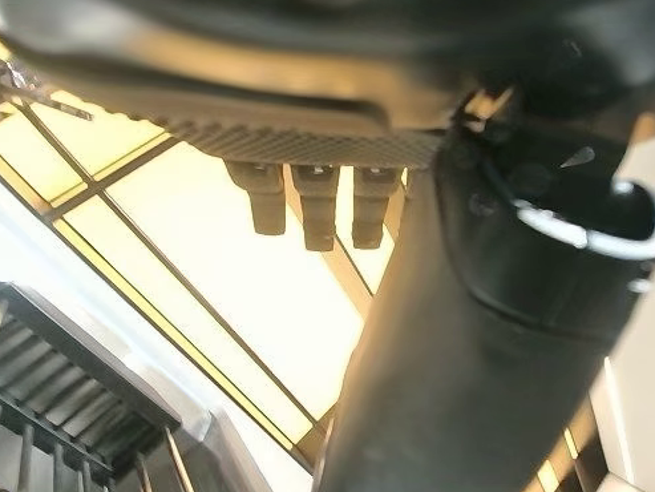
<question>Point x=51, y=448 or point x=359, y=464, farther from camera?</question>
<answer>point x=51, y=448</answer>
<question>Depth reading at point x=452, y=434 in centimetres? Just the number.</question>
<answer>5.7</answer>
<question>Distance between point x=363, y=436 and point x=51, y=448 please
Give it in centimetres. Just the number.</question>
<answer>45.4</answer>
<question>What is the depth value of point x=476, y=250 in centimetres? Just the number.</question>
<answer>4.8</answer>
<question>Give the 3D distance separating point x=452, y=434 and point x=359, y=464. Give it in centimetres. Just the number.</question>
<answer>2.1</answer>
<question>Distance of point x=226, y=450 from the lens in centimetres? Just the number.</question>
<answer>48.3</answer>
<question>What's the camera's distance to point x=363, y=436 in centimetres? Just the number.</question>
<answer>6.7</answer>
<question>Distance of point x=477, y=134 from the lens in centimetres? Just the number.</question>
<answer>5.0</answer>
